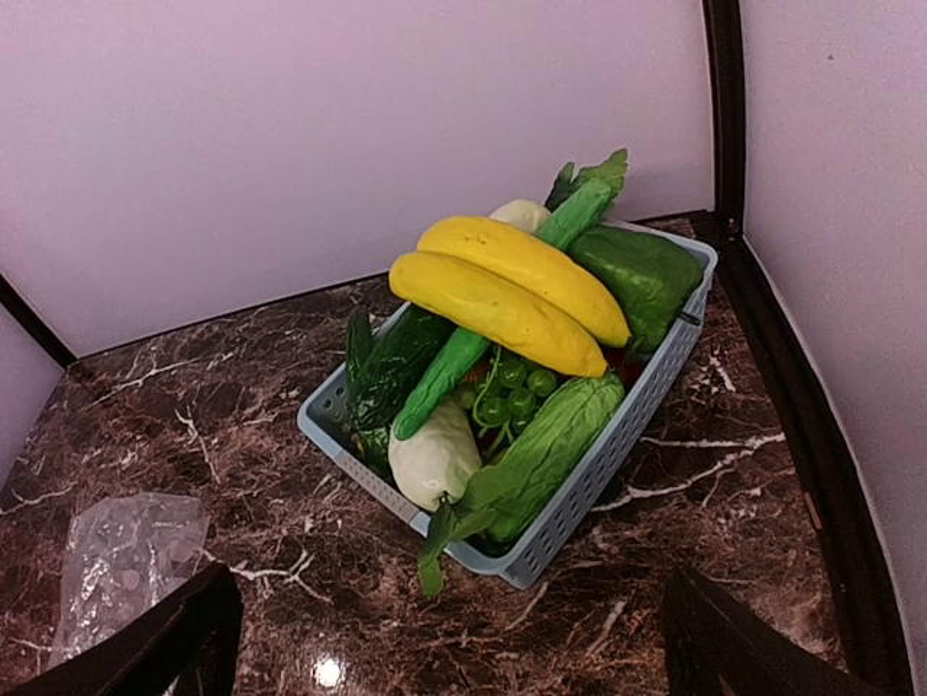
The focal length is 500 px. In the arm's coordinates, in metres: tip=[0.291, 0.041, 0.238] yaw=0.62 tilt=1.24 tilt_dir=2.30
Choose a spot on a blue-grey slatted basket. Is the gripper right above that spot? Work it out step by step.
Blue-grey slatted basket: at (323, 413)
Spot straight below the gripper: (566, 688)
Error right in the picture ≈ -0.157 m
Error up in the picture ≈ 0.203 m
Picture right, in the arm's axes = (cos(yaw), sin(yaw)) = (cos(0.62), sin(0.62)) = (0.814, 0.581)
Picture up, in the arm's axes = (-sin(yaw), cos(yaw)) = (-0.581, 0.814)
Move = error right × picture right + error up × picture up = -0.157 × (0.814, 0.581) + 0.203 × (-0.581, 0.814) = (-0.246, 0.074) m
Goal = tip + move = (0.291, 0.041) + (-0.246, 0.074) = (0.045, 0.115) m
Length of the move = √((-0.246)² + 0.074²) = 0.257 m
Lined up (within 0.02 m)? 0.257 ≥ 0.02, so no
